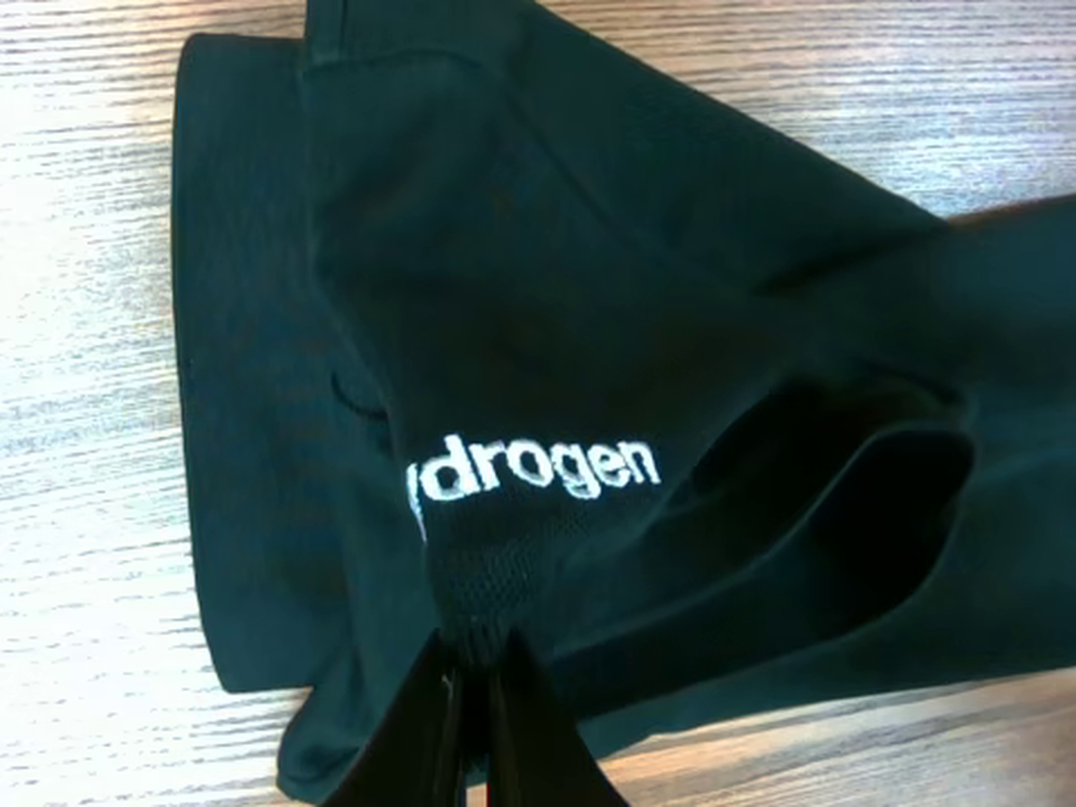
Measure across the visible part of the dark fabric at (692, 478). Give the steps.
Real size: about 22.7 cm
Endpoints: (682, 85), (699, 722)
Apparent size = sqrt((699 - 682)^2 + (722 - 85)^2) = 637 px
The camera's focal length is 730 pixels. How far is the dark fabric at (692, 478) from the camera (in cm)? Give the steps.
Distance = focal length * real size / apparent size = 730 * 22.7 / 637 = 26.0 cm
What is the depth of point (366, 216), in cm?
20.7
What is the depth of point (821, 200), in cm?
23.6
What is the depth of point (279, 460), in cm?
22.6
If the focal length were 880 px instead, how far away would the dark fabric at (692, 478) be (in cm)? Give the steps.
Distance = focal length * real size / apparent size = 880 * 22.7 / 637 = 31.4 cm
